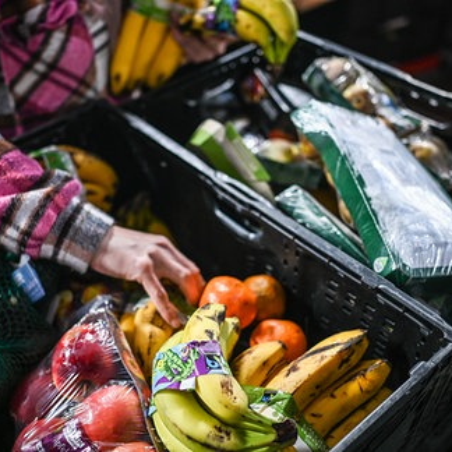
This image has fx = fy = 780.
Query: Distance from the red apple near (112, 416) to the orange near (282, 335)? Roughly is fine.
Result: 24 cm.
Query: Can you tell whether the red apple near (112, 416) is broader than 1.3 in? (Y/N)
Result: Y.
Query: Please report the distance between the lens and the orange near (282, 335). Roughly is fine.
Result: 95 cm.
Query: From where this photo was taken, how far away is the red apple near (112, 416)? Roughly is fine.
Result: 82 cm.
